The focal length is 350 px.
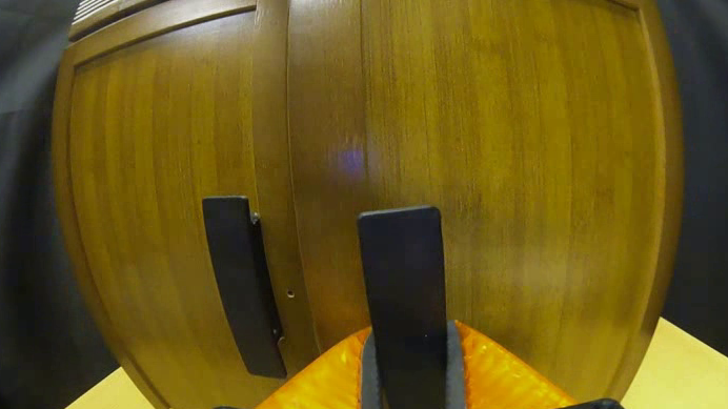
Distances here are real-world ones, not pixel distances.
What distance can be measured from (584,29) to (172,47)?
296 mm

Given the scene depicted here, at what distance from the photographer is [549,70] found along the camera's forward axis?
15.9 centimetres

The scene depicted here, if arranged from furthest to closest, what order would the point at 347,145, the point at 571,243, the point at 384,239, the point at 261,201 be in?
the point at 261,201
the point at 571,243
the point at 347,145
the point at 384,239

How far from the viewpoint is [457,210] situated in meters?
0.165

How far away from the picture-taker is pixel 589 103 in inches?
6.55

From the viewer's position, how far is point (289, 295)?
0.234 metres

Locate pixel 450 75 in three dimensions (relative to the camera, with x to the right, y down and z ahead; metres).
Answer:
(0.042, -0.073, 0.152)

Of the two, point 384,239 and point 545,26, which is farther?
point 545,26

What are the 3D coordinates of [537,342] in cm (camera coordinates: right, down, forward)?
(11.9, 11.5, 19.9)

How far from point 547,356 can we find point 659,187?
0.169 m

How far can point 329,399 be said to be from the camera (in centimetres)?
8.5

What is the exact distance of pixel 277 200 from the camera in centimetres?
21.6

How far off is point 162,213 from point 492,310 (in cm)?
24.4

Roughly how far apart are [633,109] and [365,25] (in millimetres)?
190

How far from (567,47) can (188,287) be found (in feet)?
1.091

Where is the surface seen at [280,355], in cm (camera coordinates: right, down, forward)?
(-6.3, 12.3, 21.5)

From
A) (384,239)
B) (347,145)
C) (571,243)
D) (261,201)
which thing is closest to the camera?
(384,239)

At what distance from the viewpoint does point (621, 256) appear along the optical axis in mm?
189

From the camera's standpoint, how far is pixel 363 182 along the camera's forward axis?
14.7 cm

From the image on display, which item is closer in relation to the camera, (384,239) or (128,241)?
(384,239)

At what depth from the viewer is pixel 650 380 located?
36.2 cm

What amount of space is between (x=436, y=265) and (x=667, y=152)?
21.1cm

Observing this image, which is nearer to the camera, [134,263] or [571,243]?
[571,243]
